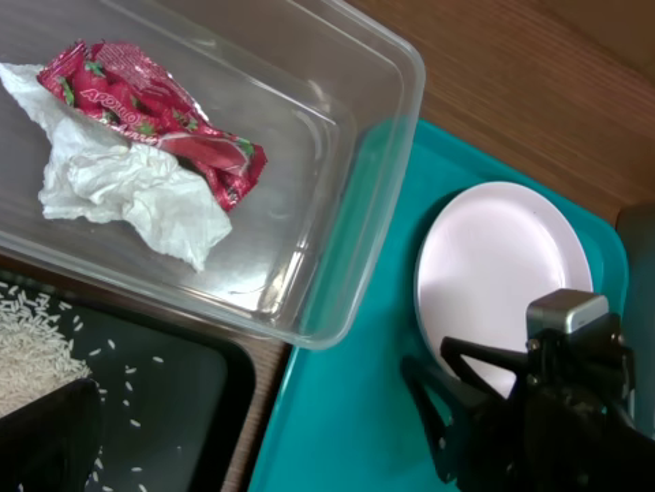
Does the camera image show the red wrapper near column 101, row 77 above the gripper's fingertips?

Yes.

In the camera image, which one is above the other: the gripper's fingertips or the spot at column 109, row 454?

The gripper's fingertips appear above the spot at column 109, row 454 in the camera image.

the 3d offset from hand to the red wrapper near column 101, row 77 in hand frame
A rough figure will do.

Approximately 12 cm to the left, 5 cm up and 20 cm forward.

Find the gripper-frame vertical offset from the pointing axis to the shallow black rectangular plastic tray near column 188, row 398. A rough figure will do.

The gripper's vertical error to the shallow black rectangular plastic tray near column 188, row 398, expressed in its own frame, is 15 cm down.

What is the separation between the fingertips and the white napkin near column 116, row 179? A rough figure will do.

Approximately 21 cm.

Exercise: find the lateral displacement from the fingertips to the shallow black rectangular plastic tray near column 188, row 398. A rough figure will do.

Looks like 8 cm to the left.

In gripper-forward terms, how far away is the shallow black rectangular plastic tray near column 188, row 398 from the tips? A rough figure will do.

15 cm in the pointing direction.

